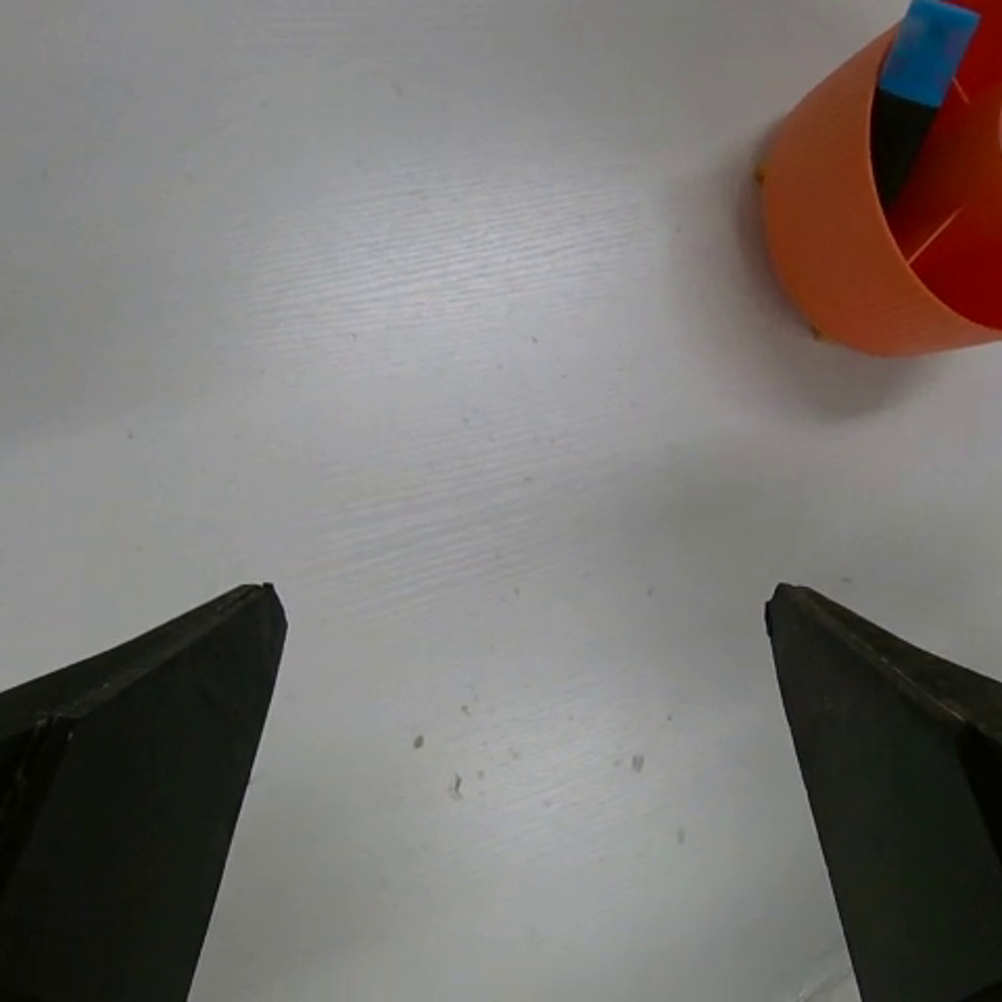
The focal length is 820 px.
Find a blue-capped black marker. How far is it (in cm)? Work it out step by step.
Location: (938, 30)
Edge pixels: (877, 85), (936, 112)
Apparent size = √((936 - 877)² + (112 - 85)²) = 65 px
Actual size ≈ 2.6 cm
Distance from the camera = focal length · actual size / apparent size = 820 · 2.6 / 65 = 32.8 cm
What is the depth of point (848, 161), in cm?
33.0
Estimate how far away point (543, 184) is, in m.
0.372
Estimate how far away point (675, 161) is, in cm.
39.4
